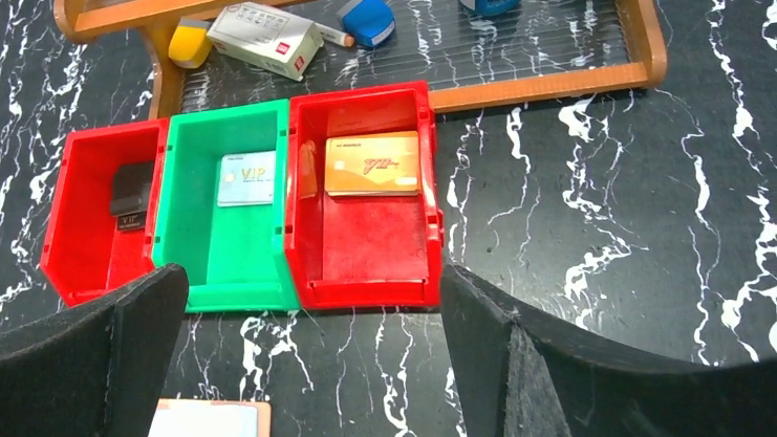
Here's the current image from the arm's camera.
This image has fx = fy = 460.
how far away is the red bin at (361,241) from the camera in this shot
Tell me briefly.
Looks like 42.7cm.

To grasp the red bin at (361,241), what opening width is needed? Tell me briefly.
Around 11.8cm across.

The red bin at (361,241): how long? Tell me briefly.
Around 18.4cm, longest side.

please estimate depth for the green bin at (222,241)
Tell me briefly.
46.4cm or so.

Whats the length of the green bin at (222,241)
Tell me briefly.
Around 18.4cm, longest side.

